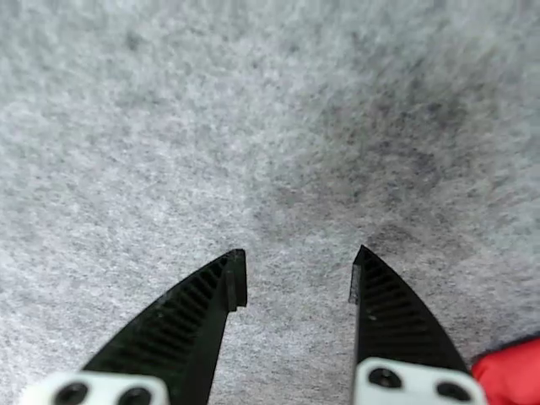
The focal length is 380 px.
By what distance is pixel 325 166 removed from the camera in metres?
0.106

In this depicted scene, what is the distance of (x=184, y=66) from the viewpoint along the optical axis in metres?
0.092

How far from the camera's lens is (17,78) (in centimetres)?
9.8

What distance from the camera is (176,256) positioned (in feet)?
0.461

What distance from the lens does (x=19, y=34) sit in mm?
91

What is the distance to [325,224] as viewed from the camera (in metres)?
0.121

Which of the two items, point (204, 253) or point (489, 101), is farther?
point (204, 253)

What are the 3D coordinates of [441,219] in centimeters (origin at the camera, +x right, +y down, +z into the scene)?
(5.4, 0.6, 11.4)

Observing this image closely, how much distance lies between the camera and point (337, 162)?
0.105m

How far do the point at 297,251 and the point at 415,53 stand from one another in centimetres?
7.2

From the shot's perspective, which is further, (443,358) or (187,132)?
(187,132)

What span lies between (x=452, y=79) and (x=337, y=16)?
30mm

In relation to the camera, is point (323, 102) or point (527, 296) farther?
point (527, 296)

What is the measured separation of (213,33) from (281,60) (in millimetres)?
16

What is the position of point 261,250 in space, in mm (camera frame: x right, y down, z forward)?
(0, 18, 133)

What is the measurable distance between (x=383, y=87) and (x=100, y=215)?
0.097 m

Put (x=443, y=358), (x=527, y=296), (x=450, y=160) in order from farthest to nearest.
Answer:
(x=527, y=296) → (x=450, y=160) → (x=443, y=358)

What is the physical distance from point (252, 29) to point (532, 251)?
10.6cm

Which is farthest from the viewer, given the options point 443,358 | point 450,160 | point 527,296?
point 527,296

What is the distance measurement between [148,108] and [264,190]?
39mm

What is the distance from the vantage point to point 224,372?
20.0cm

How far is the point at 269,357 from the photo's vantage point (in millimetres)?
183

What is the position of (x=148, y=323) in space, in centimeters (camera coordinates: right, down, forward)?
(-2.7, 3.0, 9.1)
